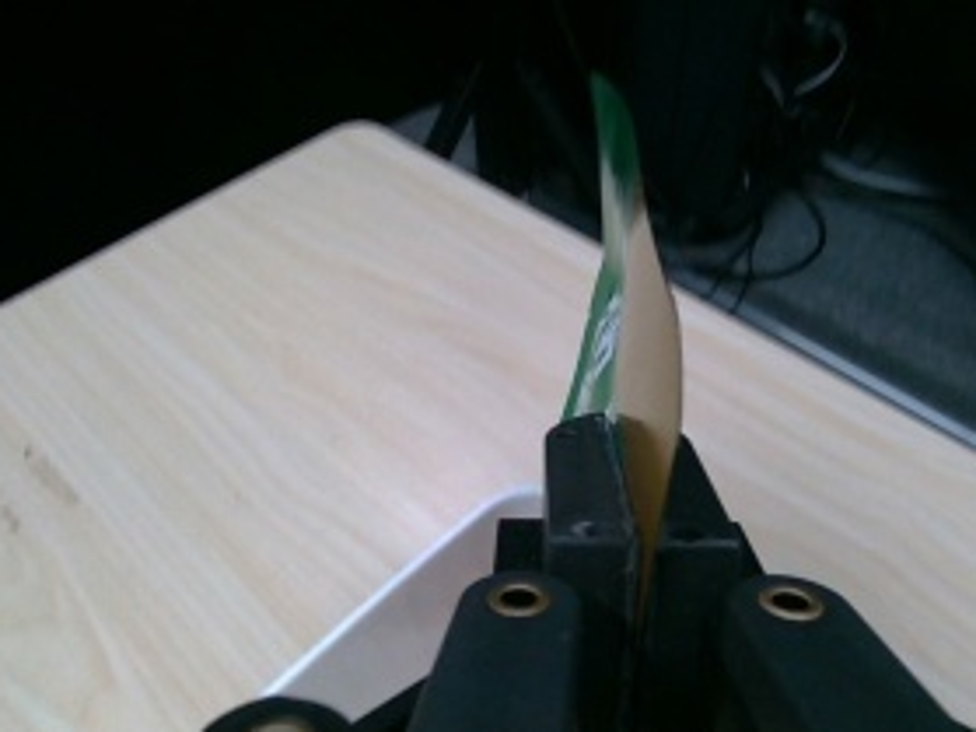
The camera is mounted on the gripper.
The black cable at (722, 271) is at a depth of 143 cm.
